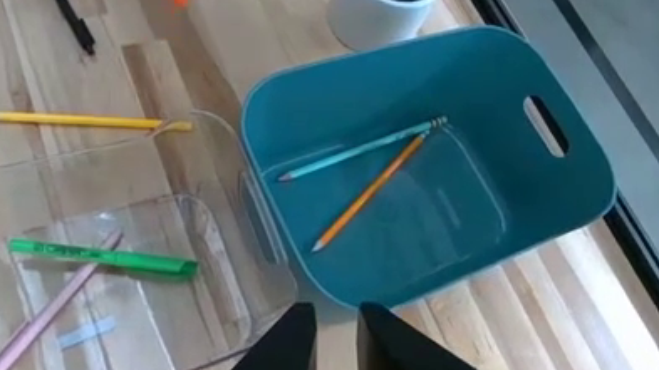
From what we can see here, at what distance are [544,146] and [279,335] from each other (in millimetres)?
458

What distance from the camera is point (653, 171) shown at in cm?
192.5

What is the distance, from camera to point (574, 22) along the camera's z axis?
2155mm

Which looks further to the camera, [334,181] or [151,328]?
[334,181]

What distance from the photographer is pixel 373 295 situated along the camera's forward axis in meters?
0.470

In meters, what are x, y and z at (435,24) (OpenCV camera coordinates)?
(0.117, -0.180, 0.640)

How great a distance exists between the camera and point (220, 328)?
420 mm

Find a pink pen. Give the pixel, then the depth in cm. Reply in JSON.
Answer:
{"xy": [44, 318], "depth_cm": 38.0}

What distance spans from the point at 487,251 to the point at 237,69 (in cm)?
29.5

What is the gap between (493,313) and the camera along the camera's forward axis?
1.627 ft

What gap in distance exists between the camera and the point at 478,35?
0.480 m

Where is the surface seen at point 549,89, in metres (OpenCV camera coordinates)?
(0.185, -0.080, 0.482)

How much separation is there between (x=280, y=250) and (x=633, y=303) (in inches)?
15.25

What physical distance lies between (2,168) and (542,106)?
1.596 ft

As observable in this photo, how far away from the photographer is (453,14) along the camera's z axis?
2.154ft

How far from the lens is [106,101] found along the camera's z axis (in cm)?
47.9

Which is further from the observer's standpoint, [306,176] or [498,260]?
[306,176]
